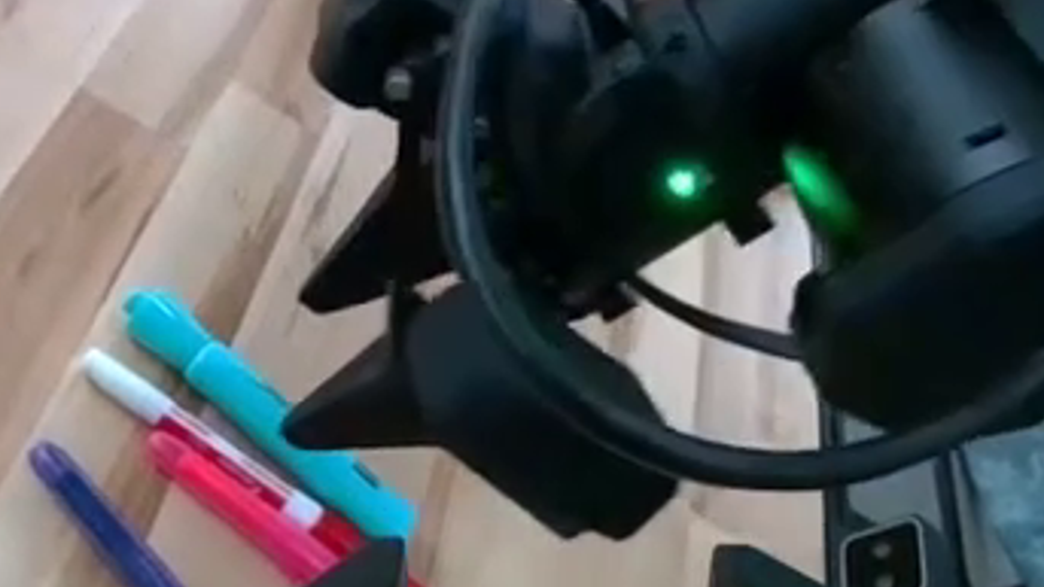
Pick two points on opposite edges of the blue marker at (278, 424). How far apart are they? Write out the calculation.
Real span ≈ 12.0 cm
Endpoints: (132, 299), (407, 535)
Span in pixels = √((407 − 132)² + (535 − 299)²) = 362 px
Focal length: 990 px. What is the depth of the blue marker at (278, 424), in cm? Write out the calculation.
Depth = focal length × real span ÷ span in pixels = 990 × 12.0 ÷ 362 = 32.8 cm
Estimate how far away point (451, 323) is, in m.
0.22
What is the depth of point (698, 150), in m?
0.23
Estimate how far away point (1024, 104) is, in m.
0.17
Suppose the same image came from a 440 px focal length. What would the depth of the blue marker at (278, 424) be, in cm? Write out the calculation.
Depth = focal length × real span ÷ span in pixels = 440 × 12.0 ÷ 362 = 14.6 cm
